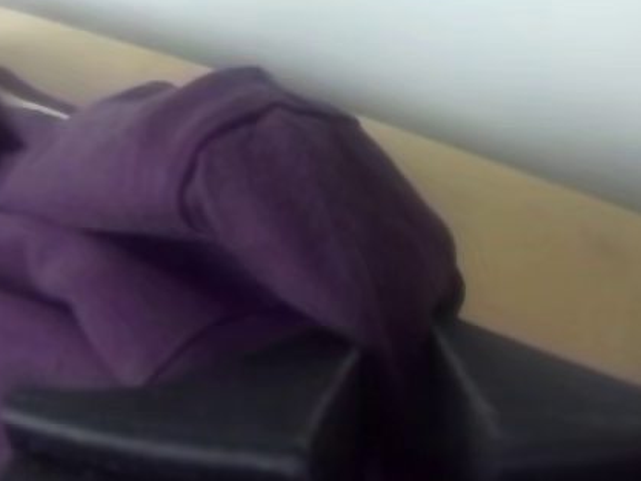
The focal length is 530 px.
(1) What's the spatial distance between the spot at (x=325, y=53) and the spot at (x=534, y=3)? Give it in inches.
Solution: 6.9in.
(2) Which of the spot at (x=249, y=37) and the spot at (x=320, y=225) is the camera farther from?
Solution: The spot at (x=249, y=37).
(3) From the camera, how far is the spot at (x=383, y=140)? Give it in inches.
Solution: 12.6in.
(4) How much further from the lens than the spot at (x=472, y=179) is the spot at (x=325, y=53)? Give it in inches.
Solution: 4.0in.
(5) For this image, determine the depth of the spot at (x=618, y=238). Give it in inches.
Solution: 12.4in.
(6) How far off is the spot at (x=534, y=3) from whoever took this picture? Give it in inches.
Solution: 12.9in.
